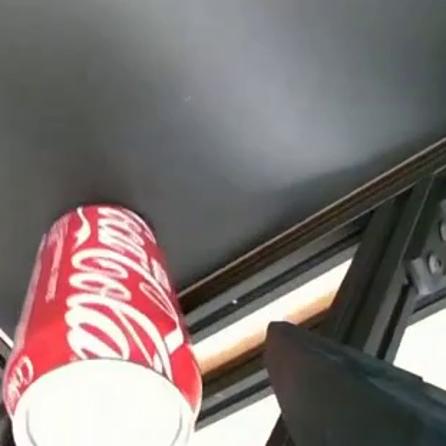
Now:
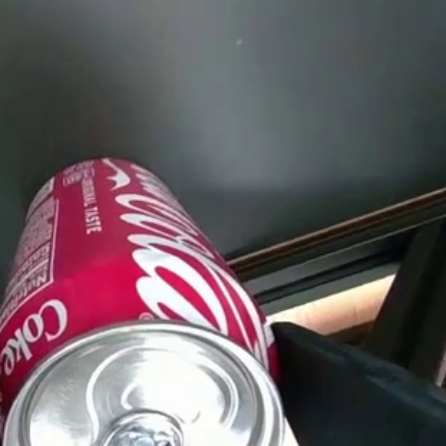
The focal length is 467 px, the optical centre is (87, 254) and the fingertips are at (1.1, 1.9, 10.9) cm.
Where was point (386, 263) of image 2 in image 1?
[358, 243]
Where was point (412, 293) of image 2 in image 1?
[360, 274]
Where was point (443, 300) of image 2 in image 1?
[381, 279]
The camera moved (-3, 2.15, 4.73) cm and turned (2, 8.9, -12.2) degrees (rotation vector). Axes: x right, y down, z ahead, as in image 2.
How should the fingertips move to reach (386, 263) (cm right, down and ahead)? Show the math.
Match in image 1: (358, 243)
Lens distortion: small
Without the rotation = (358, 243) rotated by (-2, -8.9, 12.2) degrees = (264, 306)
Parallax in x = 264 - 386 = -122 px
Pixels from centre = 264 - 87 = 177 px
Depth = (focal length * move right - pixels from centre * move ahead) / parallax = (467 * (-3) - 177 * 4.73) / (-122) = (-1401 - 837.21) / (-122) = -2238.21 / (-122) = 18.3 cm
Right of the camera = (x - centre x) * depth / focal length = (386 - 87) * 18.3 / 467 = 11.7 cm
Down from the camera = (y - centre y) * depth / focal length = (263 - 254) * 18.3 / 467 = 0.4 cm
From the fingertips = (right, down, depth) - fingertips = (11.7, 0.4, 18.3) - (1.1, 1.9, 10.9) = (10.6, -1.5, 7.4) cm
Between the fingers? no
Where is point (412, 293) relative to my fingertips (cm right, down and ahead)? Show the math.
Match in image 1: (360, 274)
Lens distortion: small
Without the rotation = (360, 274) rotated by (-2, -8.9, 12.2) degrees = (260, 334)
Parallax in x = 260 - 412 = -152 px
Pixels from centre = 260 - 87 = 173 px
Depth = (focal length * move right - pixels from centre * move ahead) / parallax = (467 * (-3) - 173 * 4.73) / (-152) = (-1401 - 818.29) / (-152) = -2219.29 / (-152) = 14.6 cm
Right of the camera = (x - centre x) * depth / focal length = (412 - 87) * 14.6 / 467 = 10.2 cm
Down from the camera = (y - centre y) * depth / focal length = (293 - 254) * 14.6 / 467 = 1.2 cm
From the fingertips = (right, down, depth) - fingertips = (10.2, 1.2, 14.6) - (1.1, 1.9, 10.9) = (9.1, -0.7, 3.7) cm
Between the fingers? no
